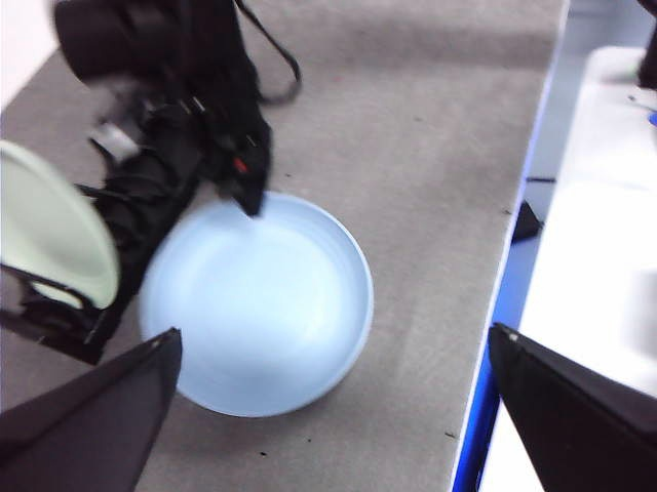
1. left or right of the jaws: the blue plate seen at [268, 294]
Left
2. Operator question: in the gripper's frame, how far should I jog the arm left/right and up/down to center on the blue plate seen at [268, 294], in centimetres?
Left: 6.2 centimetres; down: 11.9 centimetres
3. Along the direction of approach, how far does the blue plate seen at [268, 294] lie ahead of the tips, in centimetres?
27.0 centimetres
